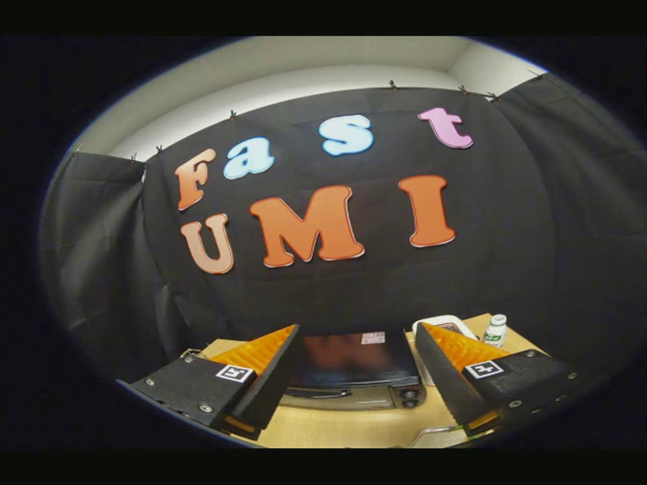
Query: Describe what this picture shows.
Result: A fisheye view shows a gripper with two orange-lined jaws facing a dark, glossy-topped appliance on a table, with colourful letters spelling "Fast UMI" on a black curtain behind it.
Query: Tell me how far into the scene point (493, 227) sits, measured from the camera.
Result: Estimated at 23.2 in.
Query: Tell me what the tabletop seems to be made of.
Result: Light-coloured wood
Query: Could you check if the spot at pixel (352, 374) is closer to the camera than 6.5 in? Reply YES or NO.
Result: NO
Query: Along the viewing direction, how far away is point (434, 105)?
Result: Its depth is about 22.8 in.
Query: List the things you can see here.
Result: There are two gripper jaws with black-and-white markers, a table, a dark appliance with knobs, a white container, a small white bottle, a black curtain held by clips, and colourful letters.
